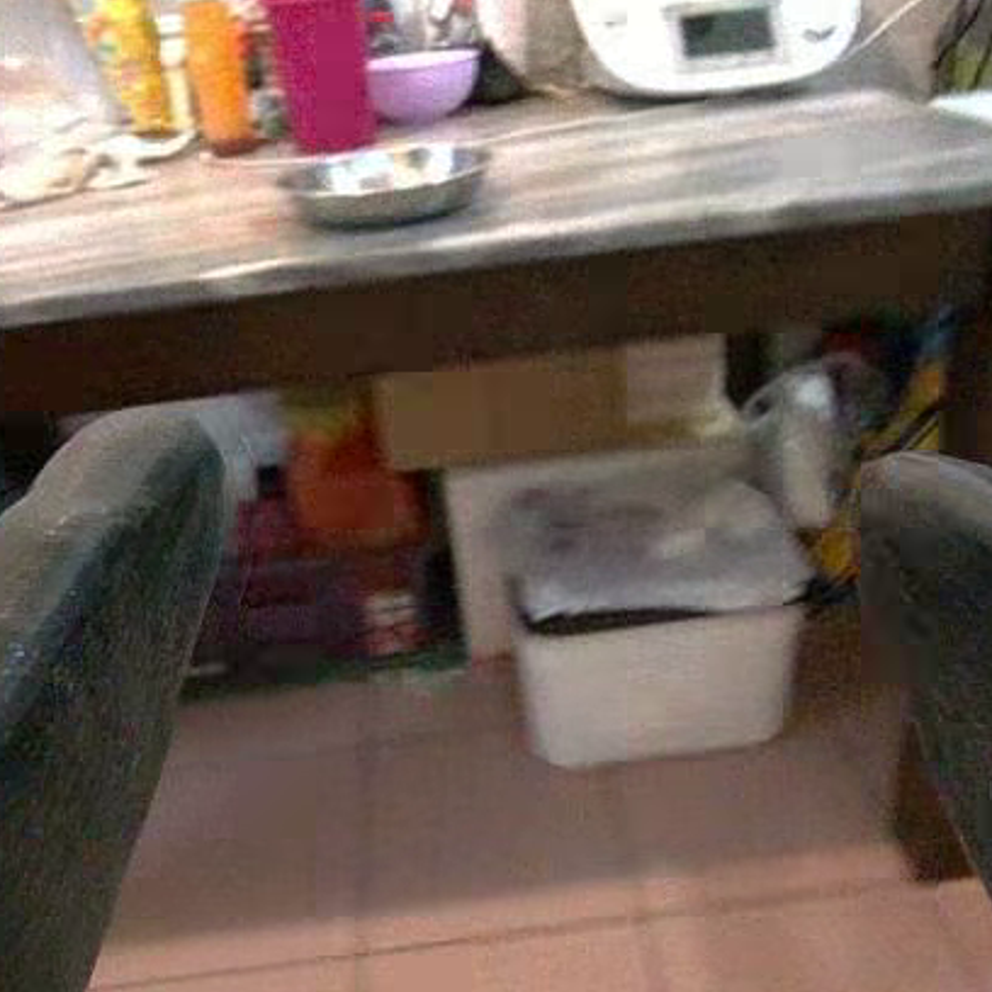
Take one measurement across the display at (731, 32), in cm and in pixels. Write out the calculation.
Actual size ≈ 8.9 cm
Opposite edges: (682, 37), (774, 29)
Apparent size = √((774 - 682)² + (37 - 29)²) = 92 px
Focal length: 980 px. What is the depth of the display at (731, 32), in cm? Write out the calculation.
Distance from the camera = focal length · actual size / apparent size = 980 · 8.9 / 92 = 94.8 cm
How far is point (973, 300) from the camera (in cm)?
66.8
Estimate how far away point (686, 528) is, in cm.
110.5
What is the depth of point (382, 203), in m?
0.654
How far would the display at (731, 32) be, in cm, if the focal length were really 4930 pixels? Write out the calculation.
Distance from the camera = focal length · actual size / apparent size = 4930 · 8.9 / 92 = 476.9 cm
